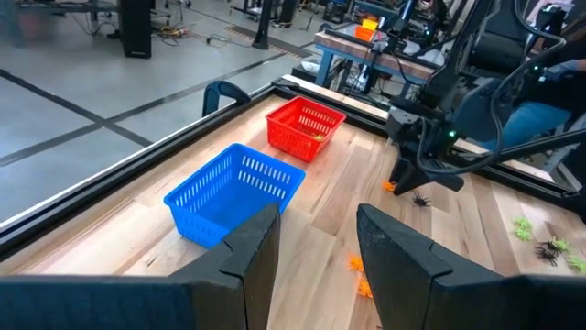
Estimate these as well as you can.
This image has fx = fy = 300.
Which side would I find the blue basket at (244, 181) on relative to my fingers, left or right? left
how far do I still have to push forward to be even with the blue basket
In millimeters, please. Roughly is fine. 309
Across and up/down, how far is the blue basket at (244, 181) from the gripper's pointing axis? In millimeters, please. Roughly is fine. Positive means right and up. (-85, -115)
